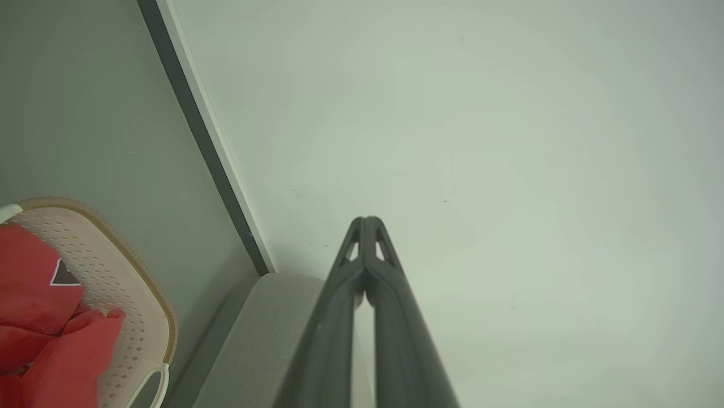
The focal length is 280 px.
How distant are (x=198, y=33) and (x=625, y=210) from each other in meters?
0.769

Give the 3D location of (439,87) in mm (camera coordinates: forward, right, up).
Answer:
(400, 110, 187)

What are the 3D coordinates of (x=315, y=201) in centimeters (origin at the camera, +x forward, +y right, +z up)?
(53.8, -9.6, 2.6)

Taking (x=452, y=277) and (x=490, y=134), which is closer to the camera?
(x=490, y=134)

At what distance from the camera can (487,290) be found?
0.575 metres

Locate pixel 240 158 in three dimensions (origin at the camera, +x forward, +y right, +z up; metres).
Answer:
(0.505, -0.231, 0.103)

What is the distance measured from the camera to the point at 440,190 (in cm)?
48.4

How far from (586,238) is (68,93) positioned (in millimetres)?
797

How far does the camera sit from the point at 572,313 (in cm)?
57.9

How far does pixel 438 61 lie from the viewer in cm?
38.2

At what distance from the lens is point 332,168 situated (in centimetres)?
49.4

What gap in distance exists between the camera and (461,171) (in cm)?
45.9

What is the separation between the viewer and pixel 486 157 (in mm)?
437

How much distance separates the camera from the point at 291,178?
51.9 centimetres

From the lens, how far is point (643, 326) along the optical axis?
1.901ft

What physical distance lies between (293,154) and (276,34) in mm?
186

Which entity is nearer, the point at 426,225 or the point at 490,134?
the point at 490,134

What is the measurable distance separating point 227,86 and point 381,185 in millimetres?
309

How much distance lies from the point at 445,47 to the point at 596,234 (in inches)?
16.49

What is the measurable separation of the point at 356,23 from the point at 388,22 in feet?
0.146

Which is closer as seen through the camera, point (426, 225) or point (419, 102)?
point (419, 102)
